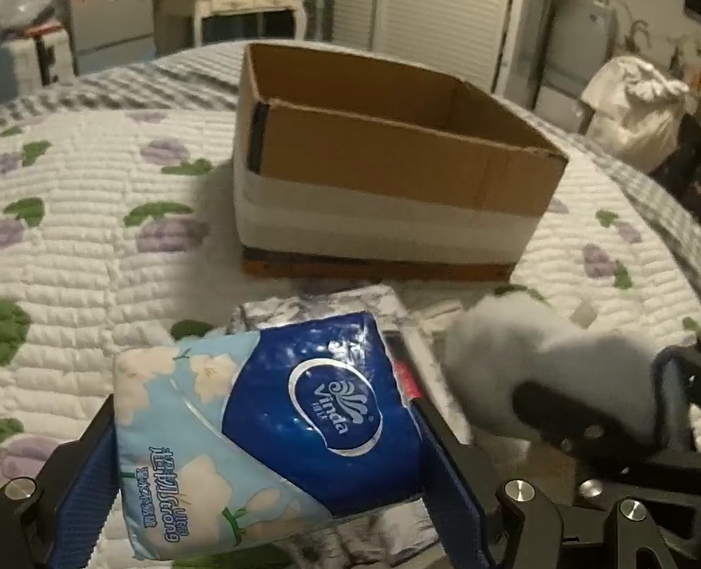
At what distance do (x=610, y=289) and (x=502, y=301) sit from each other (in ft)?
0.768

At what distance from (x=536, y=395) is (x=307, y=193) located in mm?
153

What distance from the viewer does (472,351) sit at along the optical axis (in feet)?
0.618

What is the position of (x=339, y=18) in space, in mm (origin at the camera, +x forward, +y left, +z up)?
(2446, -8, 1727)

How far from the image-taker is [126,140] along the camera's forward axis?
0.350 metres

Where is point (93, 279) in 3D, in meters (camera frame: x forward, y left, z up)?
(0.242, 0.163, 0.004)

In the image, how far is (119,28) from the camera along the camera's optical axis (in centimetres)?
140.8

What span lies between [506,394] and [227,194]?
0.844ft

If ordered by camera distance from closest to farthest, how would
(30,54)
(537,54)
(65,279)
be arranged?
(65,279) → (30,54) → (537,54)

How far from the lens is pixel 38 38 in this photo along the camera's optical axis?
1111 millimetres

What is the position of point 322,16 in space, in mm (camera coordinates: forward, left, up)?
(2255, 97, 1615)

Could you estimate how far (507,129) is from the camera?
335mm

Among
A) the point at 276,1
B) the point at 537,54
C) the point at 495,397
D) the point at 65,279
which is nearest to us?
the point at 495,397

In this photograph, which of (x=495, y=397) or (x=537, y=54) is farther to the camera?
(x=537, y=54)

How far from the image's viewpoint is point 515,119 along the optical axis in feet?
1.067

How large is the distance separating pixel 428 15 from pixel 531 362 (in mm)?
2534

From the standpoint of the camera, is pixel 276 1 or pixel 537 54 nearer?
pixel 276 1

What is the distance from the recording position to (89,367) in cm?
20.5

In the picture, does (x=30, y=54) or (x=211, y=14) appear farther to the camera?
(x=211, y=14)

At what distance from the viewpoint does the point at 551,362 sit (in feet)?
0.512

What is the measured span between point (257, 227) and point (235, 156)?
0.088 m

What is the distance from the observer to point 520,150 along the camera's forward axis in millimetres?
247

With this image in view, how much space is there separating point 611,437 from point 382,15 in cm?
274.2
